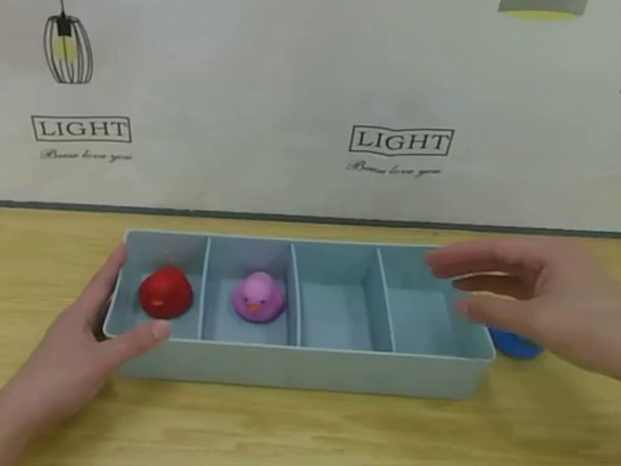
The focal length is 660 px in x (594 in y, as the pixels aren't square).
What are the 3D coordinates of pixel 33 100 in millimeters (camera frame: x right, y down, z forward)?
(-246, -129, 547)

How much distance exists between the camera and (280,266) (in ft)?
1.995

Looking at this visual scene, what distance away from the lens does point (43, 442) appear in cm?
49.8

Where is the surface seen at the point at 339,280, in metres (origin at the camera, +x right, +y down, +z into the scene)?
(0.024, 0.046, 0.623)

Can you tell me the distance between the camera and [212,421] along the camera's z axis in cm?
52.6

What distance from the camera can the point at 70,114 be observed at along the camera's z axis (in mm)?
565

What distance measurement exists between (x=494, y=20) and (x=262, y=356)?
0.345 meters

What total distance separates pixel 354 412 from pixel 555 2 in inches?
15.14

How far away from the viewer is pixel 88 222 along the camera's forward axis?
644 mm

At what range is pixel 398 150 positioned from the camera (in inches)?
24.46

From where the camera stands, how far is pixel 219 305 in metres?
0.600

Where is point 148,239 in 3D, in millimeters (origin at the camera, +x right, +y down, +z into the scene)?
(-143, 8, 575)

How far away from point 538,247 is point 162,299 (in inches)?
11.44

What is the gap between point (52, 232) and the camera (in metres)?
0.628

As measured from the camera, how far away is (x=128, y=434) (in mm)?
508
